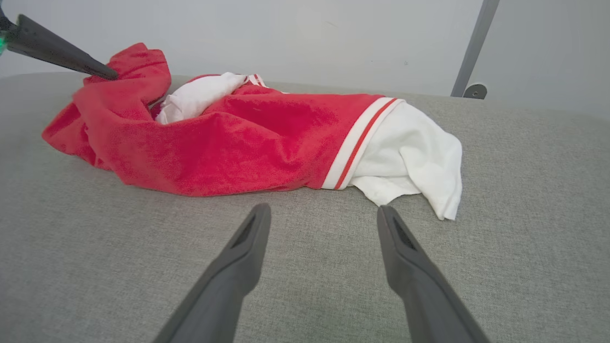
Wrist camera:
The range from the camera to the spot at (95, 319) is 7.3 inches.
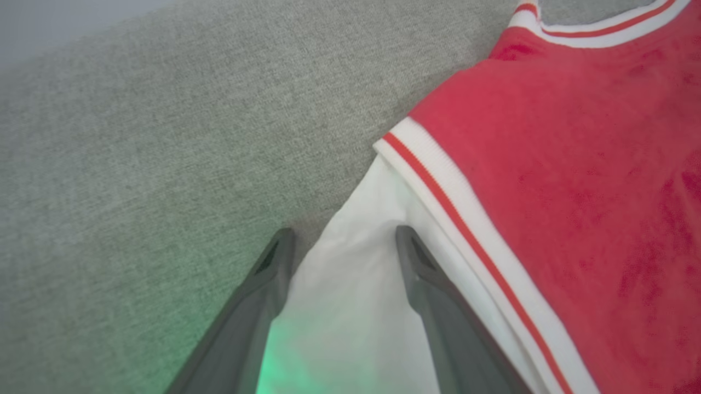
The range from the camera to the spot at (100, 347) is 3.6 inches.
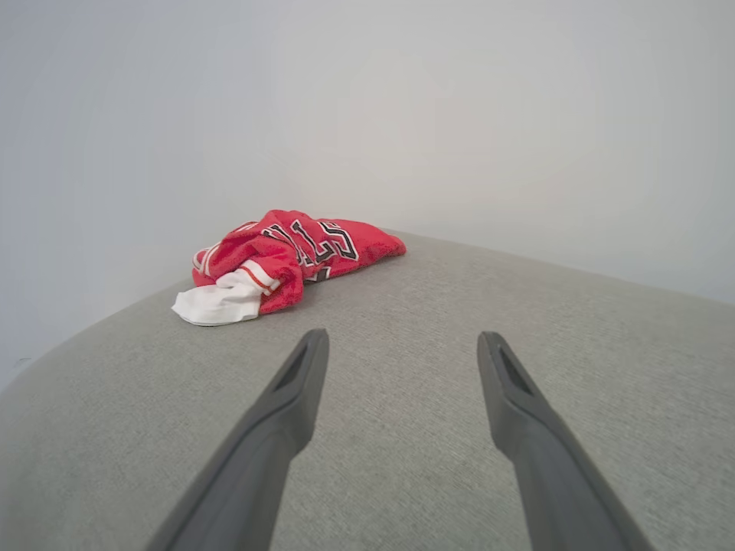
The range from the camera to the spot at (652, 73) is 16.3 inches.
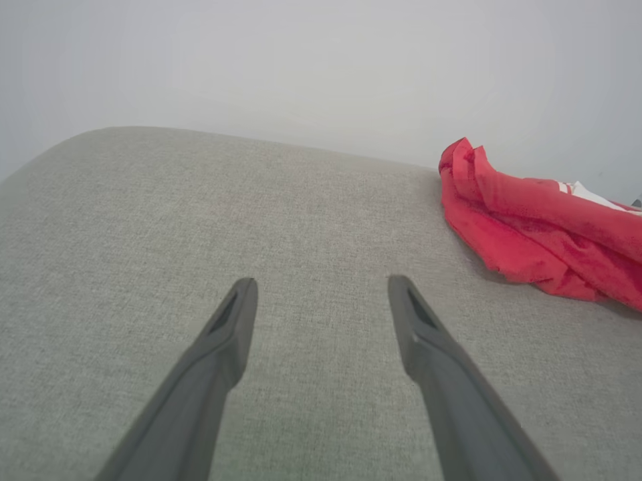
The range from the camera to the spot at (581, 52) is 18.2 inches.
